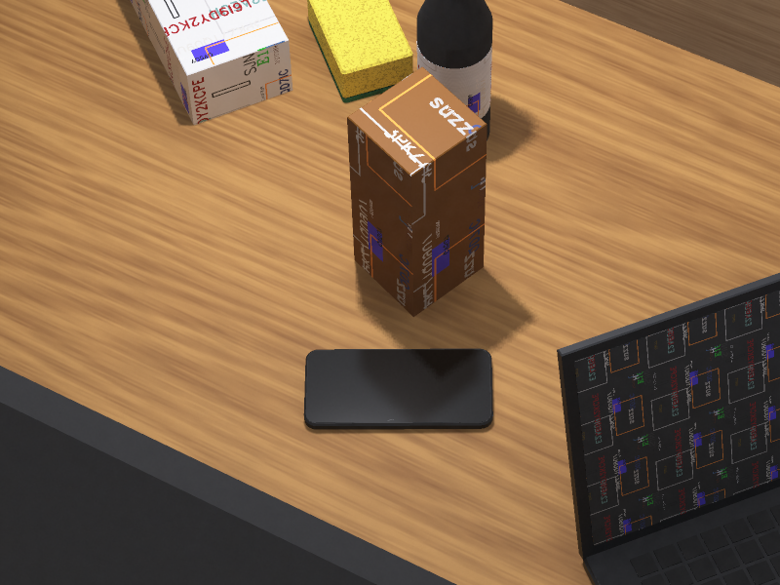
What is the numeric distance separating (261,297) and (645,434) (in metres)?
0.362

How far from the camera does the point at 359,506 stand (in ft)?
5.864

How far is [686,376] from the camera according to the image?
5.493ft

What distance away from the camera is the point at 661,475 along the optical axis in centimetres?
172.3

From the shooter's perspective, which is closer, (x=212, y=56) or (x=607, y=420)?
(x=607, y=420)

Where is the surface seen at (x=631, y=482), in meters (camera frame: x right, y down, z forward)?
(0.174, 0.137, 1.716)

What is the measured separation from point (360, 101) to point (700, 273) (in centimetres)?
32.7

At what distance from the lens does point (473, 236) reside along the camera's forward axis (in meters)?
1.860

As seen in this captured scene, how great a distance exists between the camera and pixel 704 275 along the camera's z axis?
190.1 centimetres

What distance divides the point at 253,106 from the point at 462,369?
12.58 inches

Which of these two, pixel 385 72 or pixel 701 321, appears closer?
pixel 701 321

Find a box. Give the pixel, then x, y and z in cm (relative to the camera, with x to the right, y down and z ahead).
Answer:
[417, 190], at (2.0, -7.5, 175.1)

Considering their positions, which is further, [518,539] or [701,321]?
[518,539]

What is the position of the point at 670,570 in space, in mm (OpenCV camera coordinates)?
(205, 203, 1737)

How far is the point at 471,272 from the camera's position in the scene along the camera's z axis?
1.900 m

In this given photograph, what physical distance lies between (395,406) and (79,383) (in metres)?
0.248

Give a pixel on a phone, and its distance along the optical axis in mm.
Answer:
[398,389], 1835 mm

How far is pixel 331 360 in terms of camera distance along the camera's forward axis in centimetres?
185.2

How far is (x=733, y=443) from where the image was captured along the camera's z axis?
173.1 cm
